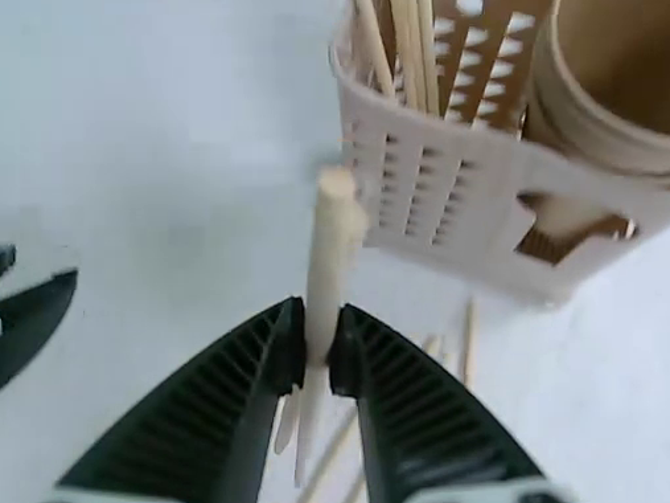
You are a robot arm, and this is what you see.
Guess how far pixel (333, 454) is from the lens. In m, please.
I'd estimate 0.318 m.
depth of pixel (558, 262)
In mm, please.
Close to 288 mm.
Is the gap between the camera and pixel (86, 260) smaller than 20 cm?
no
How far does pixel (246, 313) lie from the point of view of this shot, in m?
Looks like 0.343 m.
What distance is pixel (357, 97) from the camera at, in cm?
Depth: 20.6 cm.
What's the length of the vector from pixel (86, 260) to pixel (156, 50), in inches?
roughly 5.7 in
